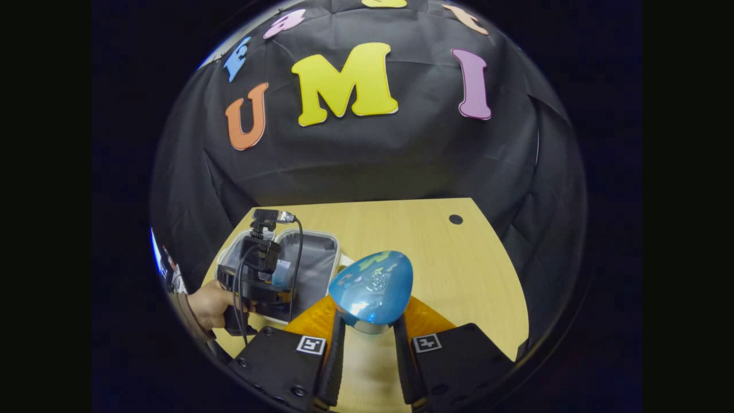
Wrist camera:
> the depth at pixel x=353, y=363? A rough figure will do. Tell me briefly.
About 11 inches.
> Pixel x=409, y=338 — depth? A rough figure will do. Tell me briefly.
3 inches, roughly.
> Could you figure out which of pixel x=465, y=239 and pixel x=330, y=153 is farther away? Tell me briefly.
Pixel x=330, y=153 sits farther back.
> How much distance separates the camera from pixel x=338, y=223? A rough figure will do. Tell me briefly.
Depth: 26 inches.
